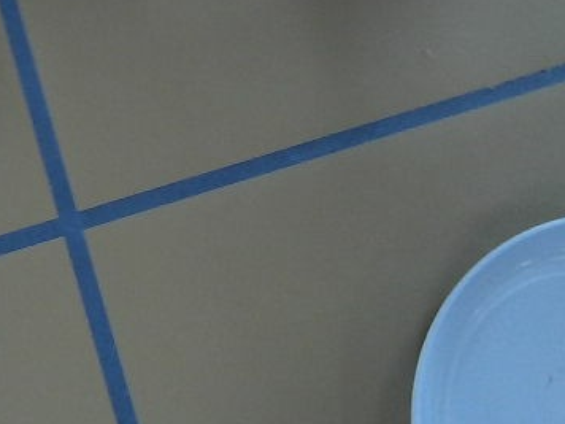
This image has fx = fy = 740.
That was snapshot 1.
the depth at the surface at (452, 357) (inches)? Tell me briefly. The camera depth at the surface at (452, 357) is 15.3 inches.
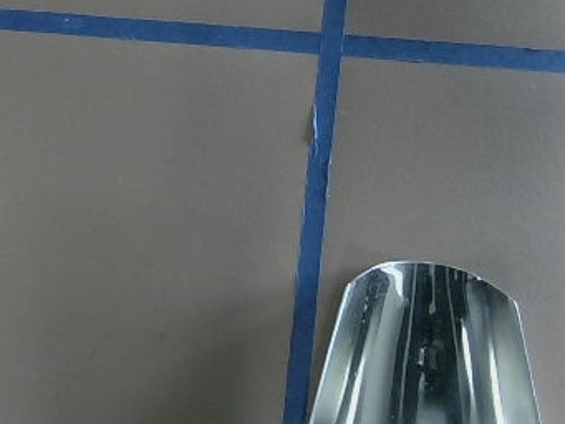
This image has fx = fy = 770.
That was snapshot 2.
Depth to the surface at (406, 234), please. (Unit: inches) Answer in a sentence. Relative to the camera, the surface at (406, 234) sits at a depth of 13.5 inches.
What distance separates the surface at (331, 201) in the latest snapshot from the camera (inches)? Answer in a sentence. From the lens, the surface at (331, 201) in the latest snapshot is about 13.6 inches away.
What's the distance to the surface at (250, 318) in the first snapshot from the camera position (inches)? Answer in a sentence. Seen from the camera, the surface at (250, 318) in the first snapshot lies at a depth of 14.9 inches.
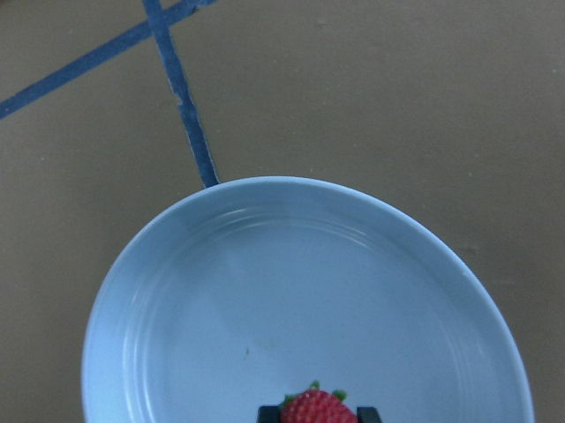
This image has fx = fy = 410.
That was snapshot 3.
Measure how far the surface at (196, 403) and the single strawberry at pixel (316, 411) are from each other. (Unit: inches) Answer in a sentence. The surface at (196, 403) and the single strawberry at pixel (316, 411) are 3.7 inches apart.
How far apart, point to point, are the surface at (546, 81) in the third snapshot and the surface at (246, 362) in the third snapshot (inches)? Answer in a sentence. The distance separating the surface at (546, 81) in the third snapshot and the surface at (246, 362) in the third snapshot is roughly 7.4 inches.
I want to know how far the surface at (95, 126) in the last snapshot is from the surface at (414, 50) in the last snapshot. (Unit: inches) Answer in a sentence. Measured in 3D, the distance from the surface at (95, 126) in the last snapshot to the surface at (414, 50) in the last snapshot is 7.0 inches.
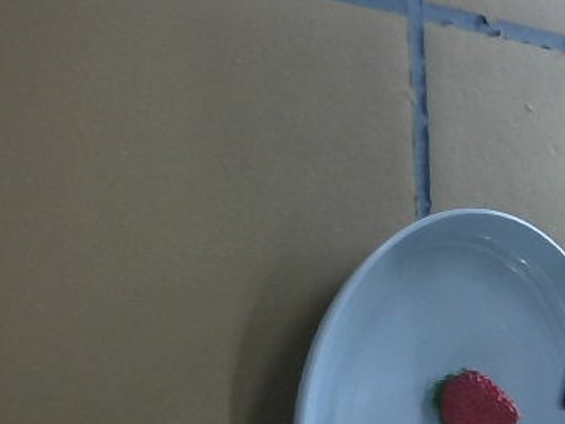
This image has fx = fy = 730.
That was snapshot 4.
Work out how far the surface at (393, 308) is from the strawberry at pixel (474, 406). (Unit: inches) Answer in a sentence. A straight line from the surface at (393, 308) to the strawberry at pixel (474, 406) would be 2.3 inches long.
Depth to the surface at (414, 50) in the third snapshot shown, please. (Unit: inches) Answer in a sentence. In camera coordinates, the surface at (414, 50) in the third snapshot shown has a depth of 7.4 inches.
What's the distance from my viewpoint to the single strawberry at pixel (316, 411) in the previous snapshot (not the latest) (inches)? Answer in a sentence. From the lens, the single strawberry at pixel (316, 411) in the previous snapshot (not the latest) is about 5.7 inches away.
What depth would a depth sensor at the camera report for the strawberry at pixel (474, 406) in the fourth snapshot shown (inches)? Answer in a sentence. Measured from the camera, the strawberry at pixel (474, 406) in the fourth snapshot shown is 13.0 inches away.
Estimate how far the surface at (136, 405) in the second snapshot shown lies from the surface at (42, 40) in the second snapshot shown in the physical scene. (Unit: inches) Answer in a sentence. The straight-line distance between the surface at (42, 40) in the second snapshot shown and the surface at (136, 405) in the second snapshot shown is 6.9 inches.
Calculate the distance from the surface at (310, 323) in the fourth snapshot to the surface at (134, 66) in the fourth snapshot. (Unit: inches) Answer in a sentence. The surface at (310, 323) in the fourth snapshot and the surface at (134, 66) in the fourth snapshot sit about 5.0 inches from each other.
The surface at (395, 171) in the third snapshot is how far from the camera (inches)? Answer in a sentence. The distance between the lens and the surface at (395, 171) in the third snapshot is 7.5 inches.
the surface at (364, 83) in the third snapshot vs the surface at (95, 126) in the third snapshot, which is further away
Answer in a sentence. Ranking the surface at (364, 83) in the third snapshot and the surface at (95, 126) in the third snapshot by depth, the farther comes out as the surface at (95, 126) in the third snapshot.
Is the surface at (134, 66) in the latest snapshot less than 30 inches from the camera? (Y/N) Y
